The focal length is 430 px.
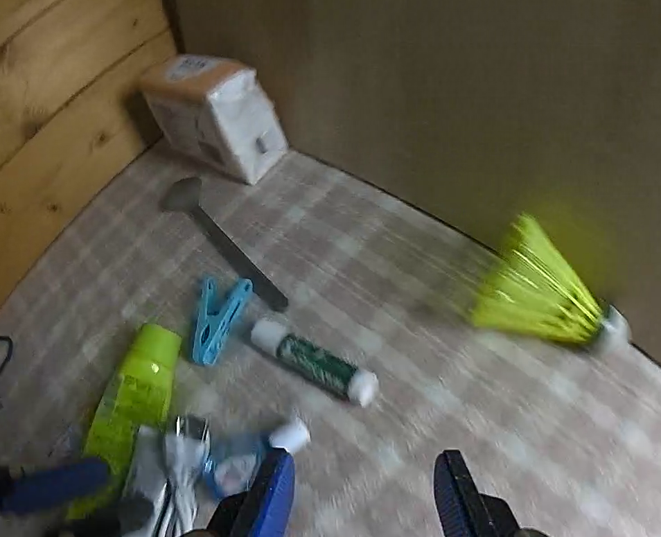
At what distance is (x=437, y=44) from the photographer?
0.174 m

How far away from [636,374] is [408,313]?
0.124m

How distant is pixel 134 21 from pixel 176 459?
0.339 metres

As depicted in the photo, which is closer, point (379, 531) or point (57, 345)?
point (379, 531)

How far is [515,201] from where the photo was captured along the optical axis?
19.5 centimetres

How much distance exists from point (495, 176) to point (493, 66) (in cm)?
5.6

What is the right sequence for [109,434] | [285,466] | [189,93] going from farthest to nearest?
1. [189,93]
2. [109,434]
3. [285,466]

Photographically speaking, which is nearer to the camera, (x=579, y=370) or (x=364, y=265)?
(x=579, y=370)

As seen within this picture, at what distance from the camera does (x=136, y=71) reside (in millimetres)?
317

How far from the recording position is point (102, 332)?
0.833 feet

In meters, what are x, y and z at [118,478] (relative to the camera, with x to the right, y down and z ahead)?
(-0.113, 0.102, 0.182)

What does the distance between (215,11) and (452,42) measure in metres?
0.189

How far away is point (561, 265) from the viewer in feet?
0.562

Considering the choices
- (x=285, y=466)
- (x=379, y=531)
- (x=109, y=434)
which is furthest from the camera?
(x=109, y=434)

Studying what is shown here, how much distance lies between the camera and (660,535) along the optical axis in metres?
0.123

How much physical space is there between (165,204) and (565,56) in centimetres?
27.5

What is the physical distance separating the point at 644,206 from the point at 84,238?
0.373m

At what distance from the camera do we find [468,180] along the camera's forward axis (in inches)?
8.23

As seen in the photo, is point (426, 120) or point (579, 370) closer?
point (579, 370)

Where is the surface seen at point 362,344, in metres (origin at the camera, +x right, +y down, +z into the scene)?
(0.016, 0.038, 0.211)

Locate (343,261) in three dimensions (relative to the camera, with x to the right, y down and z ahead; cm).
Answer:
(0.7, -0.4, 24.1)

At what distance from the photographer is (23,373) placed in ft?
0.834

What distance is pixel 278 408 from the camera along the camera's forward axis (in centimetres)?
20.1
